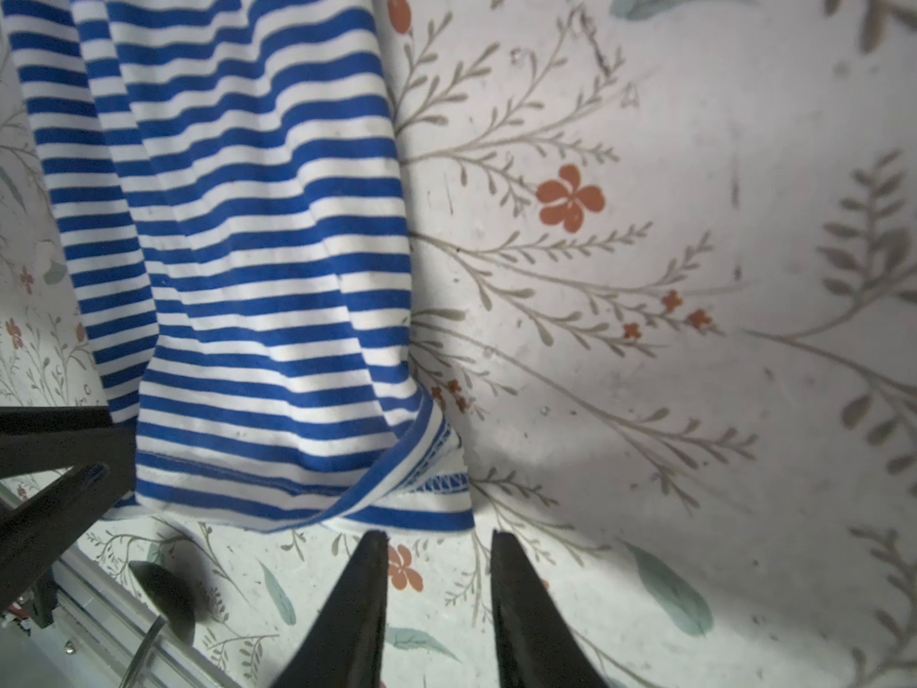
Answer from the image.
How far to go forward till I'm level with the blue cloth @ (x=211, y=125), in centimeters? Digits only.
6.5
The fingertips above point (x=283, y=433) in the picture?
no
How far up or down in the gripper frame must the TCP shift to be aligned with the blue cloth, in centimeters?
up by 8.8
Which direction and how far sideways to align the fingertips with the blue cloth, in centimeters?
left by 6.5
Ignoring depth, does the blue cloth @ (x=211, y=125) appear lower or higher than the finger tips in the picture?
higher
